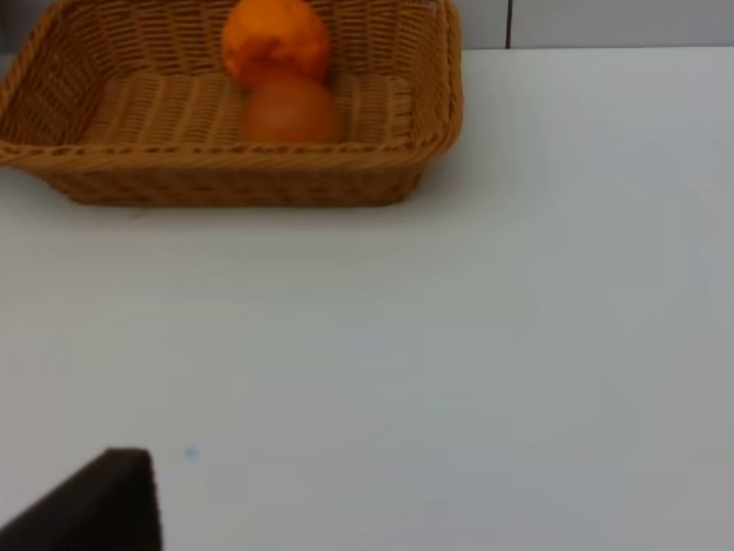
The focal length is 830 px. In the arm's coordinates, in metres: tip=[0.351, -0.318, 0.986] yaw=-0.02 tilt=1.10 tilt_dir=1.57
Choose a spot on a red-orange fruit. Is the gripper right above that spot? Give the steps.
Red-orange fruit: at (292, 110)
Spot straight below the gripper: below the picture
Gap right in the picture ≈ -0.094 m
Gap up in the picture ≈ 0.371 m
Picture right, in the arm's axes = (cos(yaw), sin(yaw)) = (cos(-0.02), sin(-0.02)) = (1.000, -0.020)
Picture up, in the arm's axes = (-sin(yaw), cos(yaw)) = (0.020, 1.000)
Move = gap right × picture right + gap up × picture up = -0.094 × (1.000, -0.020) + 0.371 × (0.020, 1.000) = (-0.087, 0.373) m
Target = tip + move = (0.351, -0.318) + (-0.087, 0.373) = (0.264, 0.055) m
Length of the move = √((-0.087)² + 0.373²) = 0.383 m
Lined up (within 0.02 m)? 0.383 ≥ 0.02, so no
